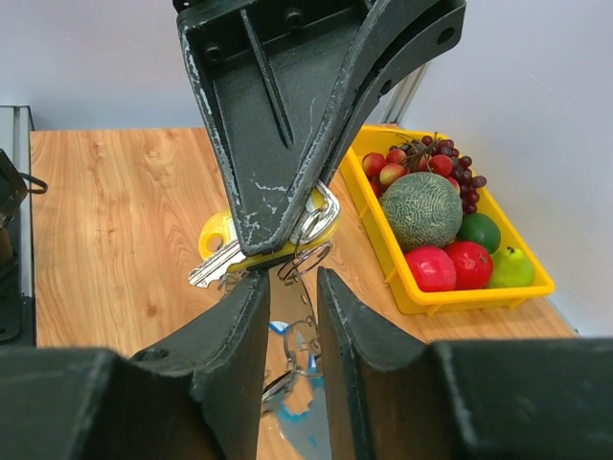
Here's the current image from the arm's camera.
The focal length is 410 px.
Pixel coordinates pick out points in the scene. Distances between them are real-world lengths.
Compute the norm of the vector from point (550,156) to point (430,333). Use a full sentence.
The direct distance between point (550,156) and point (430,333) works out to 14.1 in.

Point (258,129) or point (503,110): which one is nearer the camera? Use a full sentence.
Comparing how far point (258,129) and point (503,110) are from the camera, the nearer is point (258,129).

Estimate the camera's range to point (123,109). Use a full sentence.
The scene depth at point (123,109) is 27.3 in.

Which object lies further away from the lens, point (473,288) or point (352,158)? Use a full sentence.
For point (473,288) versus point (352,158), the deeper object is point (352,158).

Distance of point (430,333) from the lens? Use a full sentence.
The scene depth at point (430,333) is 22.1 in.

Calculate the distance from point (473,288) to point (352,158). Use a full sentence.
Taking depth into account, point (473,288) and point (352,158) are 10.8 in apart.

